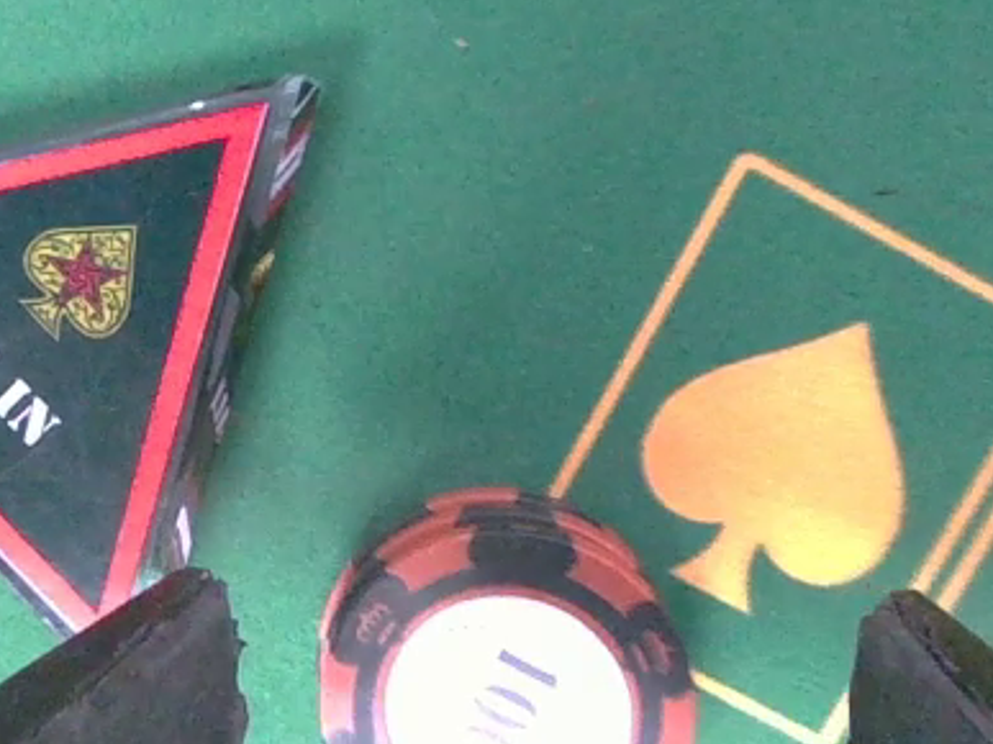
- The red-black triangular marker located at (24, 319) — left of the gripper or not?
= yes
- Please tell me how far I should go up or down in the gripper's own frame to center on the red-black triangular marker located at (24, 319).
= 0.024 metres up
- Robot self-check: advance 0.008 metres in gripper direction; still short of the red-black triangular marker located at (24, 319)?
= yes
